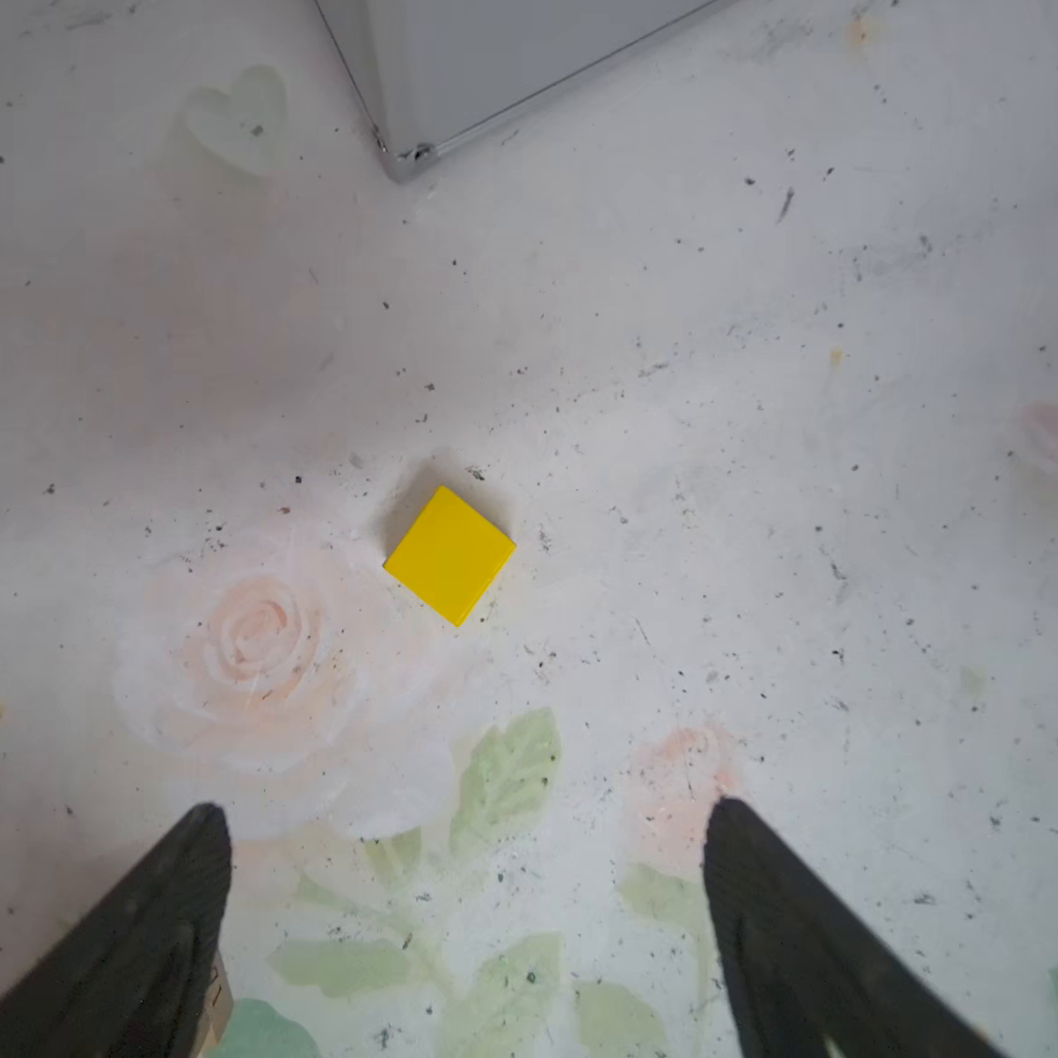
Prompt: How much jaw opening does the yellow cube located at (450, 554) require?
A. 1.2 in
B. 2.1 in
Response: A

